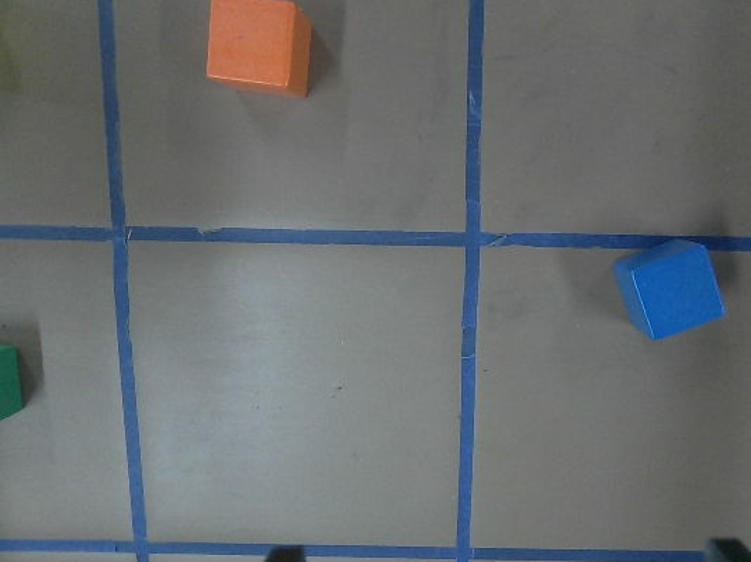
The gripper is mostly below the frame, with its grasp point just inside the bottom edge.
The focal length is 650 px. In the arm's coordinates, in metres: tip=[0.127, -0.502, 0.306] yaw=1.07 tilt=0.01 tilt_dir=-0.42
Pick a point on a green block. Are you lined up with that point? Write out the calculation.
Green block: pixel (10, 384)
Going straight down, the gripper lands at: (470, 347)
Gap right in the image ≈ -0.328 m
Gap up in the image ≈ -0.018 m
Image right, in the arm's axes = (cos(yaw), sin(yaw)) = (cos(1.07), sin(1.07)) = (0.480, 0.877)
Image up, in the arm's axes = (-sin(yaw), cos(yaw)) = (-0.877, 0.480)
Move = gap right × image right + gap up × image up = -0.328 × (0.480, 0.877) + (-0.018) × (-0.877, 0.480) = (-0.142, -0.296) m
New position = tip + move = (0.127, -0.502) + (-0.142, -0.296) = (-0.015, -0.798) m
Distance to move = √((-0.142)² + (-0.296)²) = 0.328 m
Lined up (within 0.02 m)? 0.328 ≥ 0.02, so no
